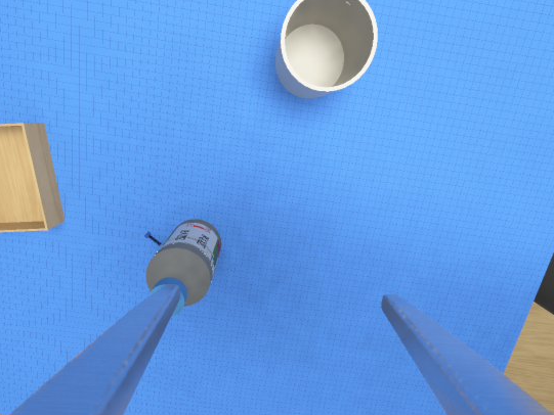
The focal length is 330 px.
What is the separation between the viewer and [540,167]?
0.397 m

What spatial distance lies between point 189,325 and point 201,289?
15.4cm

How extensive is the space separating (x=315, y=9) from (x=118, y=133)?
0.239 meters

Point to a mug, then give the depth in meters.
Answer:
(327, 39), 0.346 meters

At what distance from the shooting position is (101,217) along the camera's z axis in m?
0.385

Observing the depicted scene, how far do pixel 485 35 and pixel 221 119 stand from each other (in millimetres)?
287

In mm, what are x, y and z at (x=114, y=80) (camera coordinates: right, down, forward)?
(-175, -136, 347)

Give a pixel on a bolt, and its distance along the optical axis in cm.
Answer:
(150,236), 38.8 cm

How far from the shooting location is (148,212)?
38.6 centimetres

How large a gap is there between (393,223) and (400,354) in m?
0.187

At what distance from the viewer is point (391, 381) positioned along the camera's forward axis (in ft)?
1.527

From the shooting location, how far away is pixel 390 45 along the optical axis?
355 mm

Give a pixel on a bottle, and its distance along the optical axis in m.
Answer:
[186,262], 0.295 m

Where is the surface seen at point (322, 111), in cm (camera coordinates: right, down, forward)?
(4.8, -10.5, 36.8)

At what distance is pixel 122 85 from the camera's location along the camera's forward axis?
349 mm

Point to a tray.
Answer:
(0, 177)

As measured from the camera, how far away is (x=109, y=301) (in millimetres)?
413

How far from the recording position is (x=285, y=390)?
0.462 metres
